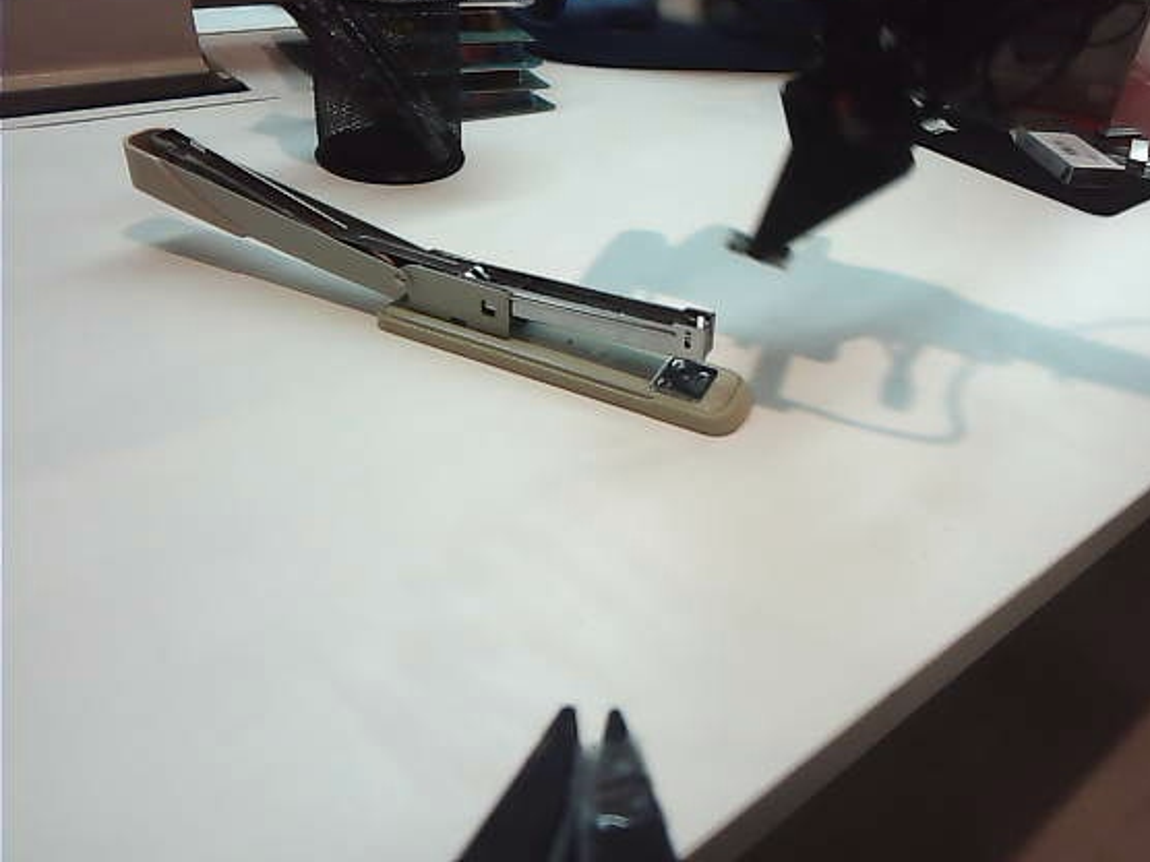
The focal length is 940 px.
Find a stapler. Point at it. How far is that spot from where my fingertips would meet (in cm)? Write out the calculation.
Where the fingertips would meet: pixel (587, 744), depth ~ 9.5 cm
Stapler: pixel (631, 354), depth ~ 39.3 cm
Ahead = object depth - fingertip depth = 39.3 - 9.5 = 29.8 cm
Right of the fingertips ~ -1.1 cm
Down from the fingertips ~ -4.4 cm
Straight-line distance = sqrt(ahead**2 + right**2 + down**2) = sqrt(29.8**2 + (-1.1)**2 + (-4.4)**2) = 30.1 cm
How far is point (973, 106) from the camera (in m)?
0.768
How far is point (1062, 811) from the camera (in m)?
0.922
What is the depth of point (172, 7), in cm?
63.7
